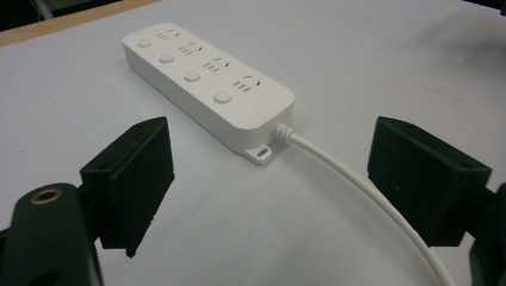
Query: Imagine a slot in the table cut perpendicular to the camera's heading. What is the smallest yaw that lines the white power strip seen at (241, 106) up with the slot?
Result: Approximately 44°.
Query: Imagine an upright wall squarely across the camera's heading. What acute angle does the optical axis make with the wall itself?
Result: Approximately 41°.
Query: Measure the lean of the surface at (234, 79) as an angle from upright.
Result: Approximately 90°.
